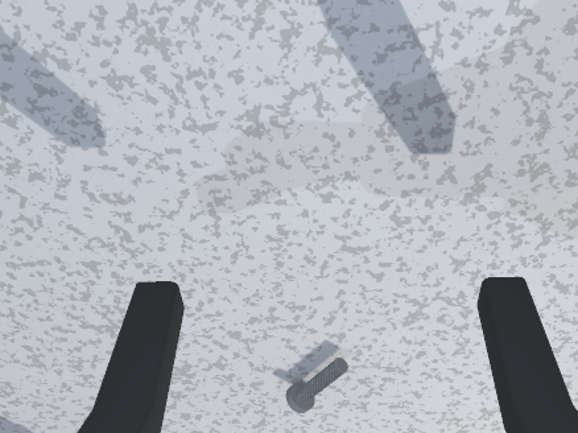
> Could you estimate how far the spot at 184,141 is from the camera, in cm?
15.1
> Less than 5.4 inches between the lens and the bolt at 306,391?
nope
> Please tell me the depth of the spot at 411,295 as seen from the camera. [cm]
18.3
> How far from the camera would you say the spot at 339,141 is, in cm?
14.8
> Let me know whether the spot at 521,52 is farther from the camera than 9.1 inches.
nope
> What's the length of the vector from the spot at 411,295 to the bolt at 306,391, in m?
0.050
